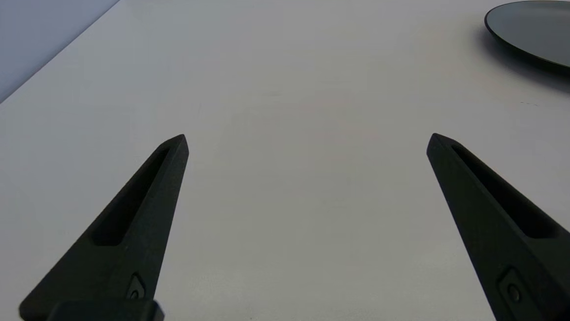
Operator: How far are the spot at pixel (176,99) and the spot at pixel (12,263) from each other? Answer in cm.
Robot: ~19.0cm
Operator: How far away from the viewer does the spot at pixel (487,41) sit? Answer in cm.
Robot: ~41.3cm
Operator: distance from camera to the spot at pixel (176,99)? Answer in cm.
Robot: ~32.7cm
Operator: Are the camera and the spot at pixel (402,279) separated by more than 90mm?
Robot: Yes
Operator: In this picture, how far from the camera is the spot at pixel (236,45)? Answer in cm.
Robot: ~41.7cm
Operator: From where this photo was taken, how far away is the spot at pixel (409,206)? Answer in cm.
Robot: ~22.0cm
